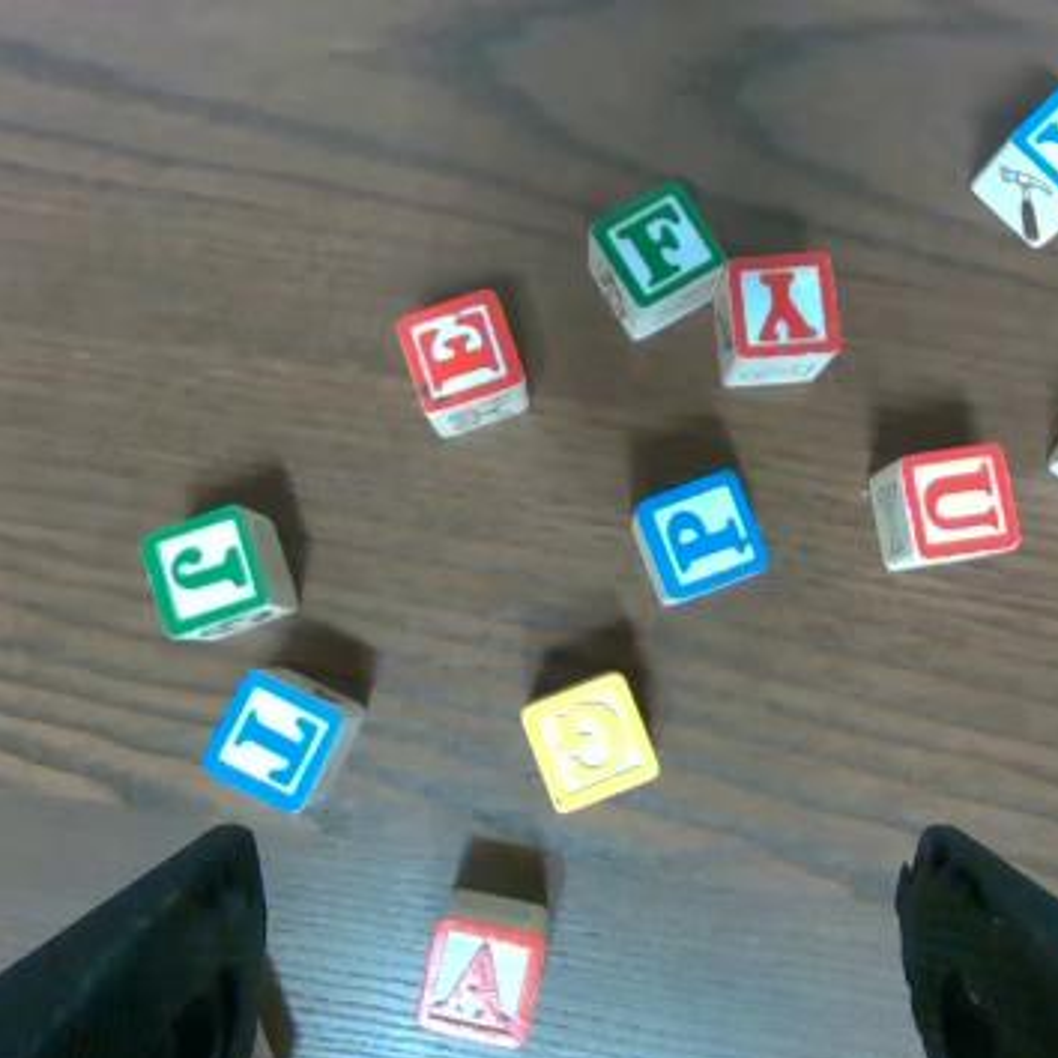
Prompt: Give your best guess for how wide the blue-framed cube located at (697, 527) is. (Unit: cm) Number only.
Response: 3.3

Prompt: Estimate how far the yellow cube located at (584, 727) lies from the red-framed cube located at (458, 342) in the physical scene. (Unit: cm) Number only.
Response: 11.3

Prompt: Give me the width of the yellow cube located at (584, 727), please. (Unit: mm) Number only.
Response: 29

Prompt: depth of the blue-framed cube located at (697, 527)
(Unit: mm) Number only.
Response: 269

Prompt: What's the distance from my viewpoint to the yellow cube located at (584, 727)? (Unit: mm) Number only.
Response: 263

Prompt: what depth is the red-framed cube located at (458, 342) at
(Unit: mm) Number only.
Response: 275

